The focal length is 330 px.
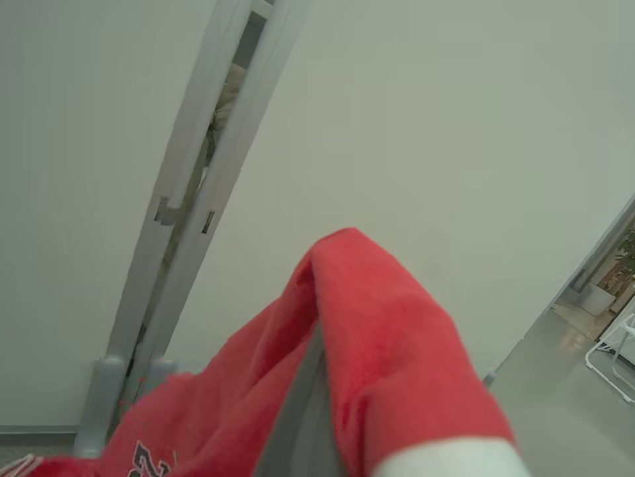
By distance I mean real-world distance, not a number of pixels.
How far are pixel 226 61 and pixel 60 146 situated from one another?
0.670ft

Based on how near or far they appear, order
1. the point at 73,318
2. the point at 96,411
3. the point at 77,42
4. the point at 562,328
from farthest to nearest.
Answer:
the point at 562,328
the point at 96,411
the point at 73,318
the point at 77,42

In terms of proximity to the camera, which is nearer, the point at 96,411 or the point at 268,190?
the point at 268,190

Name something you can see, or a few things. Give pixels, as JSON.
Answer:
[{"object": "red garment", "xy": [388, 371]}]

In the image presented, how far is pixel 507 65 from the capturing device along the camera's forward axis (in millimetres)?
491

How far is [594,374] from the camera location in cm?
187.3

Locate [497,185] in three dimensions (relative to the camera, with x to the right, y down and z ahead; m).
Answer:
(0.342, -0.103, 0.594)

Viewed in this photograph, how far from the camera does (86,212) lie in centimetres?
42.4

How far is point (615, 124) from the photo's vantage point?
0.645 metres

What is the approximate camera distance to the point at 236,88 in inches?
16.35

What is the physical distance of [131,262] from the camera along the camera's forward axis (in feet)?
1.522

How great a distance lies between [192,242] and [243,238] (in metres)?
0.068

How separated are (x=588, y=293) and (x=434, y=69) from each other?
4120mm

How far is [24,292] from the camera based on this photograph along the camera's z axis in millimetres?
438

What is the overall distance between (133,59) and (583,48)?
0.688m

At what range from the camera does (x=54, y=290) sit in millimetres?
448

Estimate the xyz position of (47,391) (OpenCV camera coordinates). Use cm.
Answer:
(-40.6, 22.9, 50.4)

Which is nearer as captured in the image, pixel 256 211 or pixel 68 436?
pixel 256 211
